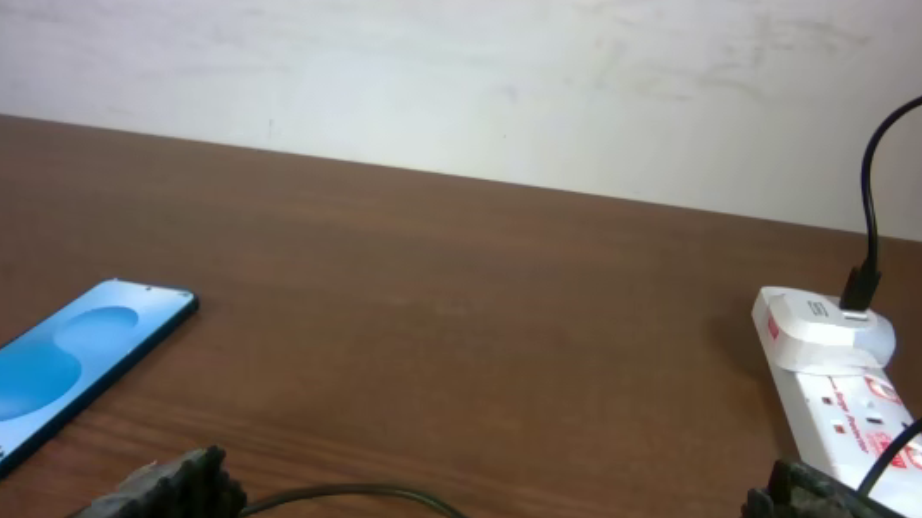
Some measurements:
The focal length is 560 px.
required lateral move for the phone: left
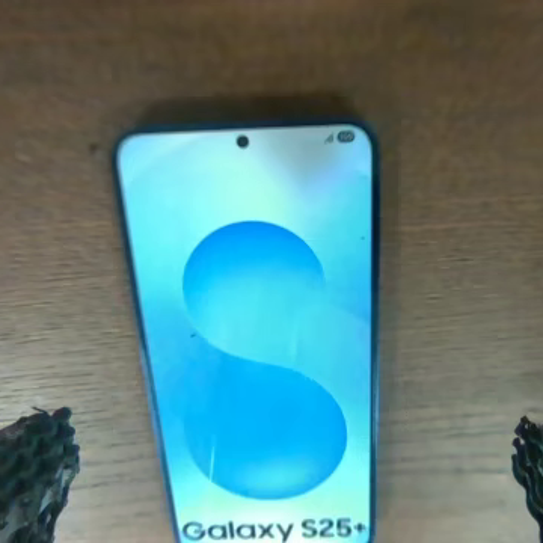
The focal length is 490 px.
required lateral move for the phone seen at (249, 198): left
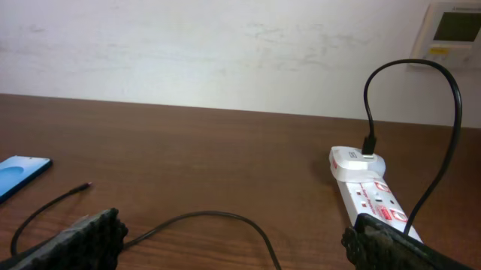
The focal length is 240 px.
required lateral move for the phone: left
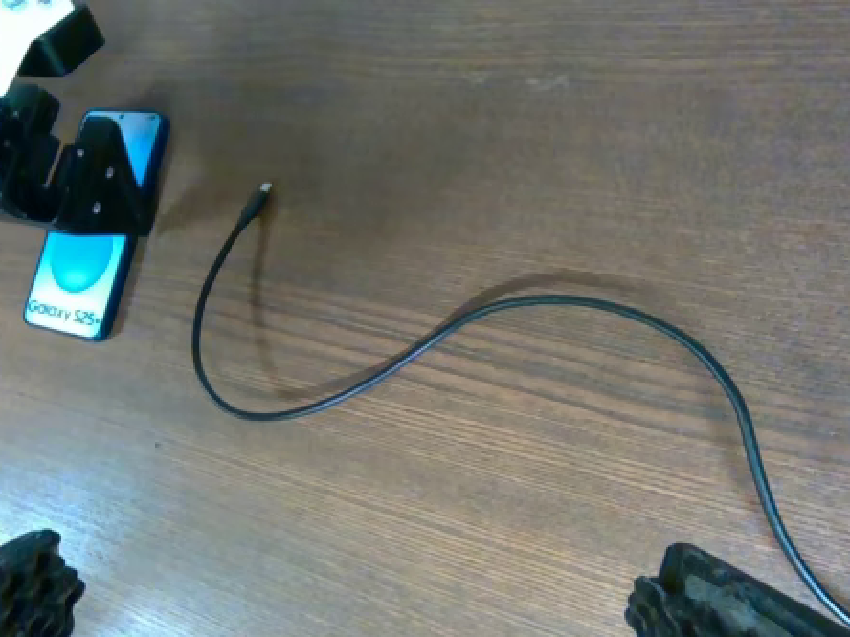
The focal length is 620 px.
required lateral move for the phone seen at (87, 259): left
